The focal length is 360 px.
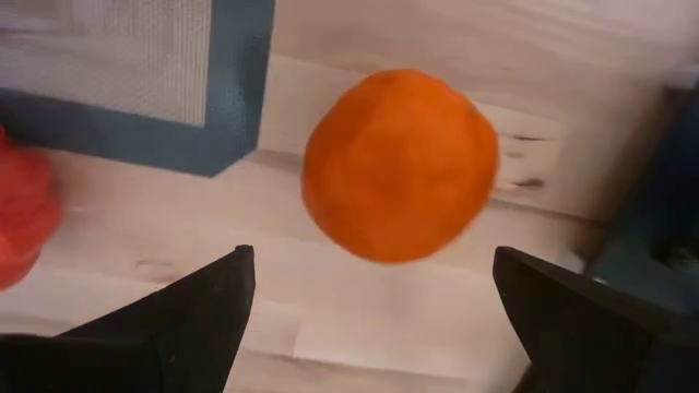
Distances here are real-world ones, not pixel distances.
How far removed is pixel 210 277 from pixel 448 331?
0.198 metres

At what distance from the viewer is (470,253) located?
0.211 m

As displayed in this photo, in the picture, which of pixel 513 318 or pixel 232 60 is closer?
pixel 513 318

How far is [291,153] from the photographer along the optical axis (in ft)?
0.591

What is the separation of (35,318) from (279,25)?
0.233 meters

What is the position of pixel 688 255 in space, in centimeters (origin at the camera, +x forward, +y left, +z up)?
(17.8, -17.4, -2.8)

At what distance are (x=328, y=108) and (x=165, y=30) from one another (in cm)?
7.9

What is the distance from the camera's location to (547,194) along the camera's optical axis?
195 mm

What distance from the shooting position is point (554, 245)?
0.210m

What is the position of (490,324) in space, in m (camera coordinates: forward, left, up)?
(0.236, -0.097, -0.083)

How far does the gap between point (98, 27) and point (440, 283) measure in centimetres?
21.9

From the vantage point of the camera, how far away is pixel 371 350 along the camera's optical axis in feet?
0.793

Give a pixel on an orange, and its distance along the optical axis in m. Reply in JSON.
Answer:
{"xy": [399, 164], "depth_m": 0.117}

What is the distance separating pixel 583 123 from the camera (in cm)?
17.8

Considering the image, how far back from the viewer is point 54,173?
0.181m

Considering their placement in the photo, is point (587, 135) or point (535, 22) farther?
point (587, 135)

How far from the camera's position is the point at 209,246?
0.663 ft

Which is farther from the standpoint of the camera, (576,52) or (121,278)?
(121,278)
